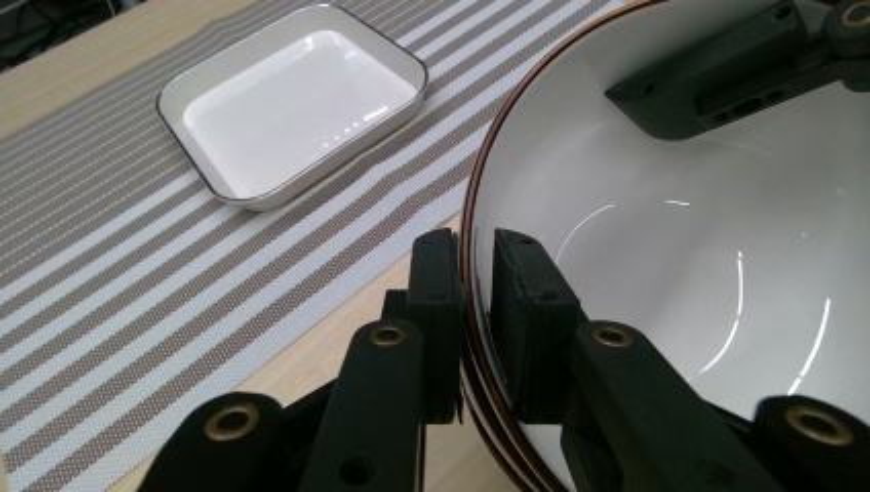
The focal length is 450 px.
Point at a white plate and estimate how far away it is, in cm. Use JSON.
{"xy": [282, 107], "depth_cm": 30.7}
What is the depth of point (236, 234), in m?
0.255
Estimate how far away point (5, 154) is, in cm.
32.6
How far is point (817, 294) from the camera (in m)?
0.152
